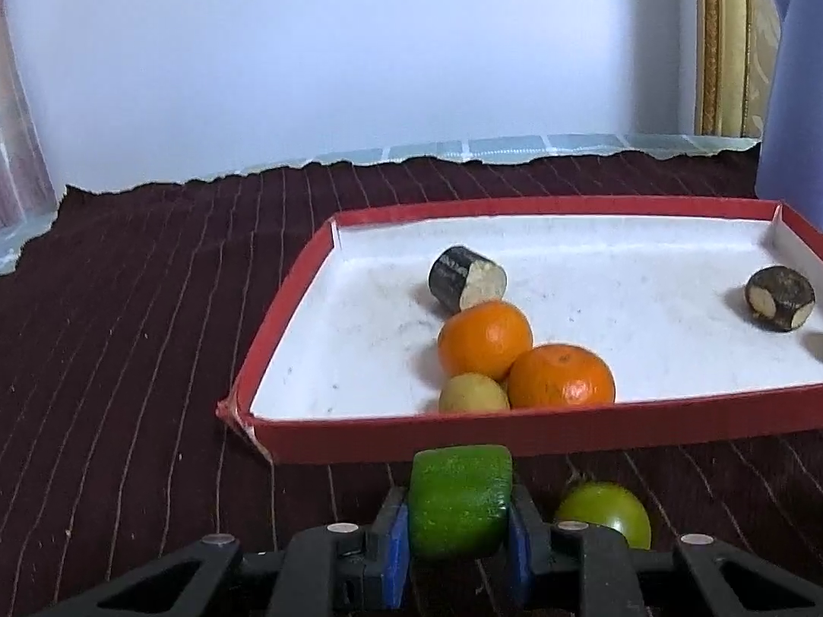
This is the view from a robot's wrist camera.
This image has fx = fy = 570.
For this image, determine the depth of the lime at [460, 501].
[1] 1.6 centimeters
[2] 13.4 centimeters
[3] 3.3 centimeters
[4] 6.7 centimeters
[2]
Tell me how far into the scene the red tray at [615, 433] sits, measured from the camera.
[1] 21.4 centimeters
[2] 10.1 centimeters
[1]
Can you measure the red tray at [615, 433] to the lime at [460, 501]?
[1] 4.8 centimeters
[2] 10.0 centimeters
[2]
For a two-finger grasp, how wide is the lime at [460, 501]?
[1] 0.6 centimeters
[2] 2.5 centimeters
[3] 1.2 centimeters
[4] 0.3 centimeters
[2]
